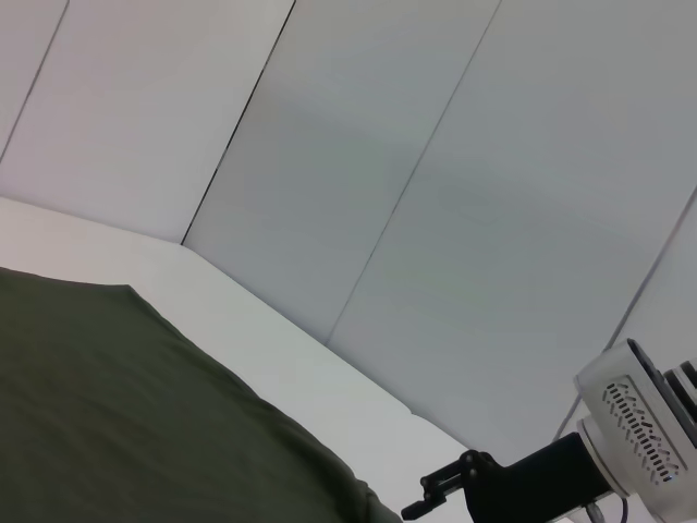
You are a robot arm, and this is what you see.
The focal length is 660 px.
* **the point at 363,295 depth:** 103 centimeters
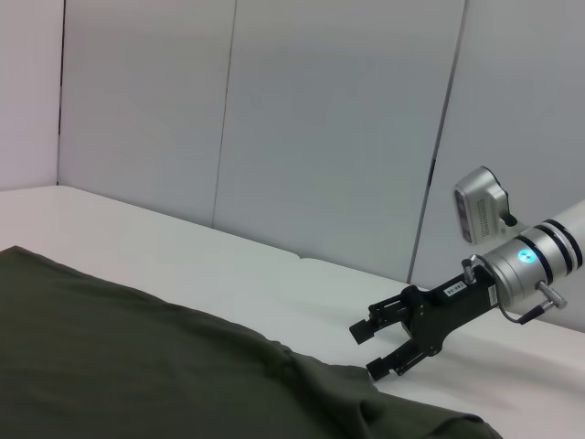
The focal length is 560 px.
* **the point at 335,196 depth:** 90 centimeters
